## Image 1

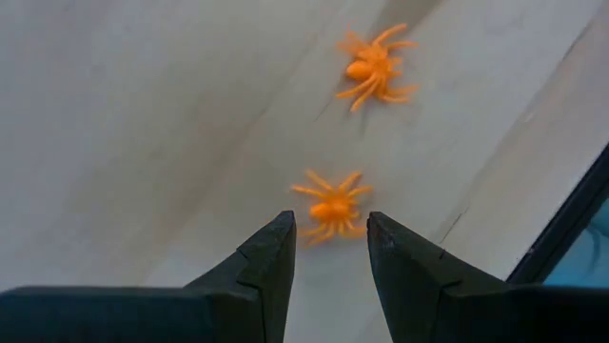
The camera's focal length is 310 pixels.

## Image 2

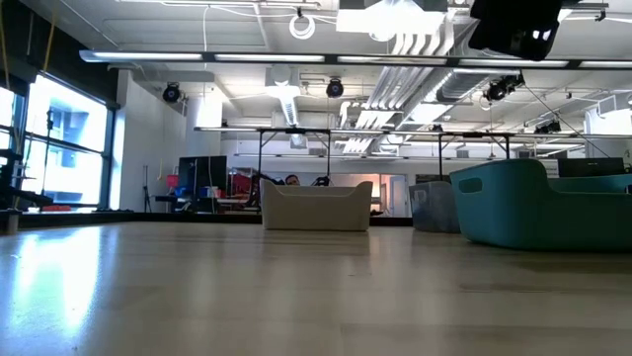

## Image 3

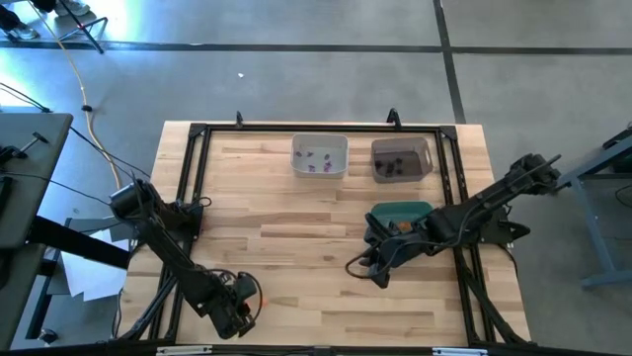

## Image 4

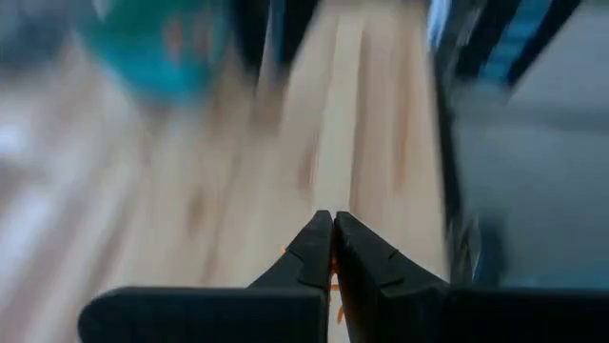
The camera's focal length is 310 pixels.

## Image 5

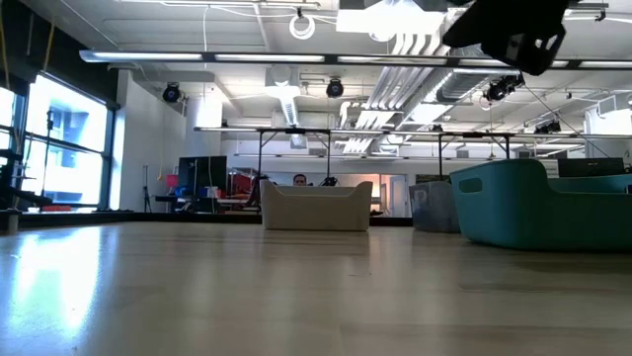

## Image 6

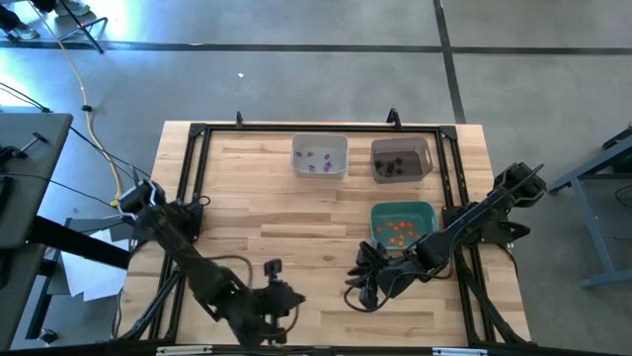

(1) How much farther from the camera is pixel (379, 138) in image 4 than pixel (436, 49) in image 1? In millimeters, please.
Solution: 226 mm
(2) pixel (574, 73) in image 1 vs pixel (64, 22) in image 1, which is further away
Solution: pixel (574, 73) in image 1
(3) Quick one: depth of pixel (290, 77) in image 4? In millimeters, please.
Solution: 386 mm
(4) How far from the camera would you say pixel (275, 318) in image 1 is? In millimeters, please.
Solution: 71 mm
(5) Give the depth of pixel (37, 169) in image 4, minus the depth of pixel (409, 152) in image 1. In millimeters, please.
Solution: 207 mm
